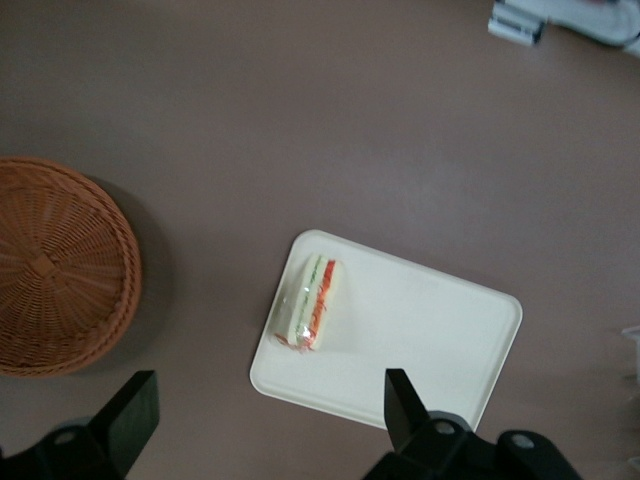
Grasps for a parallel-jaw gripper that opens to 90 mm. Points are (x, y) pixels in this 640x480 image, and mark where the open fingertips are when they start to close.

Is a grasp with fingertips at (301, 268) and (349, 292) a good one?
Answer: No

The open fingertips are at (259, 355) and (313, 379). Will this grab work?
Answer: No

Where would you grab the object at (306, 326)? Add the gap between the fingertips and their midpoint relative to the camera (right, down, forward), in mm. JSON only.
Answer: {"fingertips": [[277, 314], [331, 339]], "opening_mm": 81, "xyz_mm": [-24, 110, 523]}

